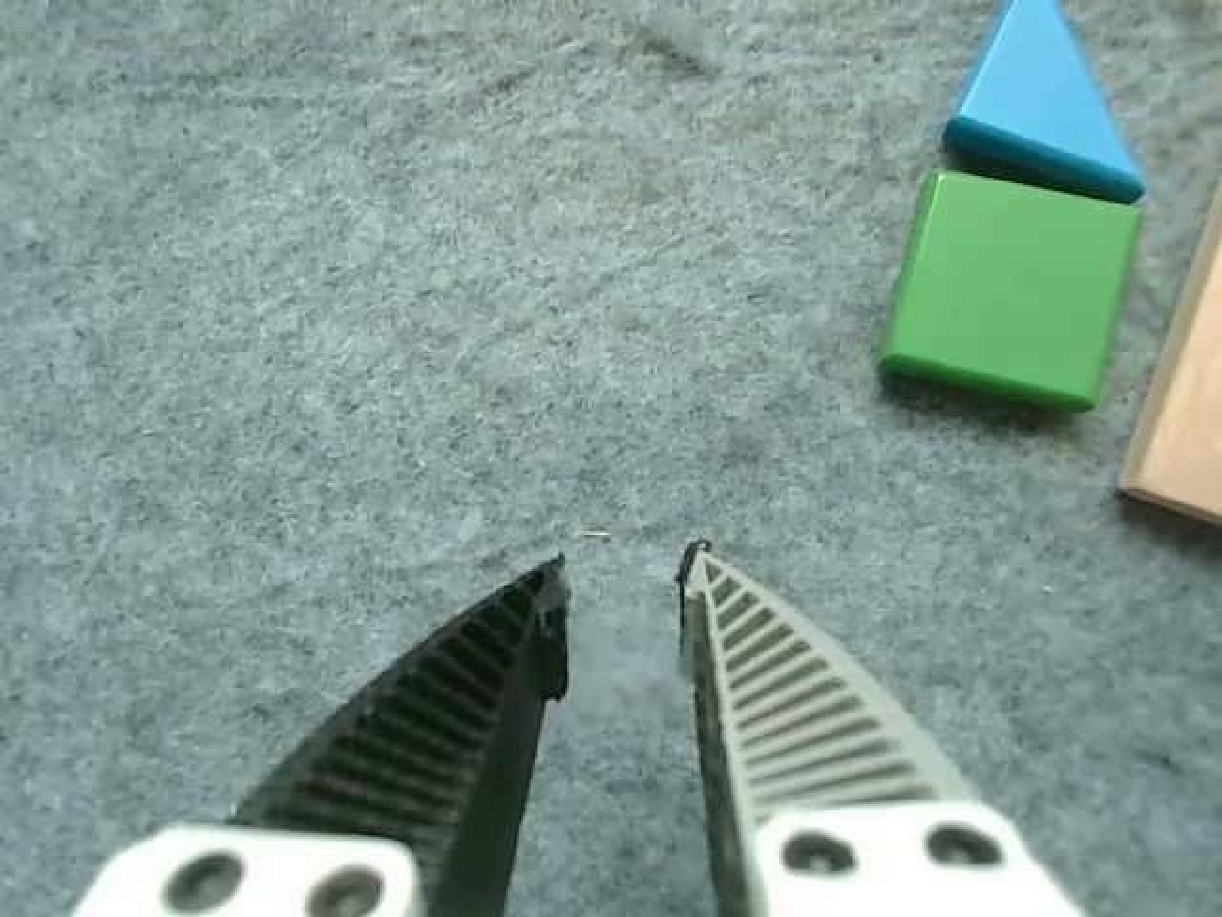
To bring the blue triangle located at x=1033, y=109 to the middle of the view, should the viewport pan left or right?
Right.
Sliding the camera sideways to centre the green square located at x=1012, y=281, which way should it move, left or right?
Right.
